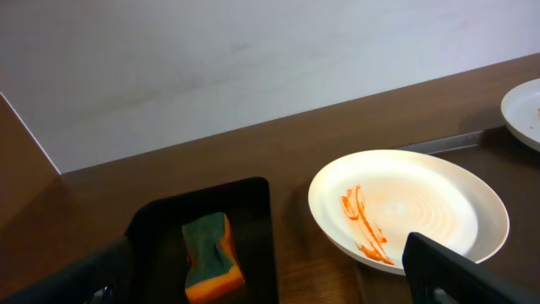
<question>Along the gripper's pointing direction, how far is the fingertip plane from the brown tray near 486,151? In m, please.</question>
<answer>0.252 m in the pointing direction.</answer>
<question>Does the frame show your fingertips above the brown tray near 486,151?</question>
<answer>No.</answer>
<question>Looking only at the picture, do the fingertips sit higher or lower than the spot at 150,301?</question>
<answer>The fingertips are higher in the picture.</answer>
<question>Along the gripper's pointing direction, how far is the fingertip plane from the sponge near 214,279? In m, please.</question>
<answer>0.114 m in the pointing direction.</answer>
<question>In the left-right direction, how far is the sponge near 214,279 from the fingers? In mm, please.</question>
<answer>About 54 mm left.</answer>
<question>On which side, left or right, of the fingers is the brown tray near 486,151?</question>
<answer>Right, that's it.</answer>
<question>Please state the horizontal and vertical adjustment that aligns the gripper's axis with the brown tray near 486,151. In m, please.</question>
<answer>Go 0.285 m right and 0.084 m down.</answer>
